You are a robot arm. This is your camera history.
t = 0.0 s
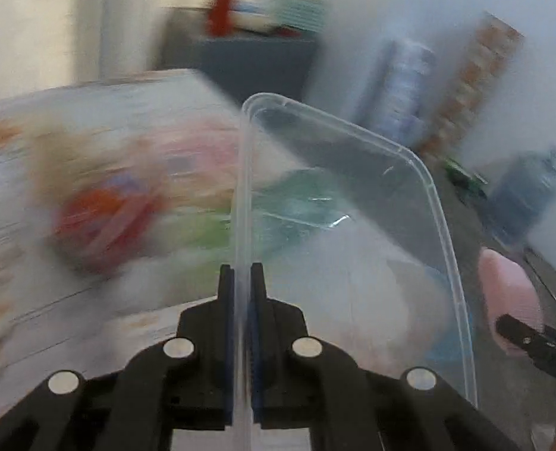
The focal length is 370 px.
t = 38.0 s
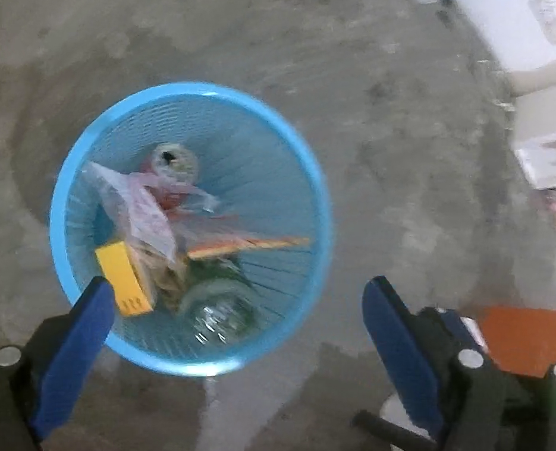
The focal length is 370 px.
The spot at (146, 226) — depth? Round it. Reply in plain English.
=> From where the picture was taken, the spot at (146, 226) is about 30 cm away.
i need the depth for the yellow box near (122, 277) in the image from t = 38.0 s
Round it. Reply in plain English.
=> The yellow box near (122, 277) in the image from t = 38.0 s has a depth from the camera of 29 cm.
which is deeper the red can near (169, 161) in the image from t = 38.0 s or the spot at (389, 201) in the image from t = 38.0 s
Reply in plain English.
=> Of the red can near (169, 161) in the image from t = 38.0 s and the spot at (389, 201) in the image from t = 38.0 s, the one sitting further away is the spot at (389, 201) in the image from t = 38.0 s.
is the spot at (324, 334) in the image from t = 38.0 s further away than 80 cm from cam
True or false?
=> false
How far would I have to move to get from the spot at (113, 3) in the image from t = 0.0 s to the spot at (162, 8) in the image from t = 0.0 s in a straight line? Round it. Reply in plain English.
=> Straight-line distance, the spot at (113, 3) in the image from t = 0.0 s to the spot at (162, 8) in the image from t = 0.0 s: 25 cm.
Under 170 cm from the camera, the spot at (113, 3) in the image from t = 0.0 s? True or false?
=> true
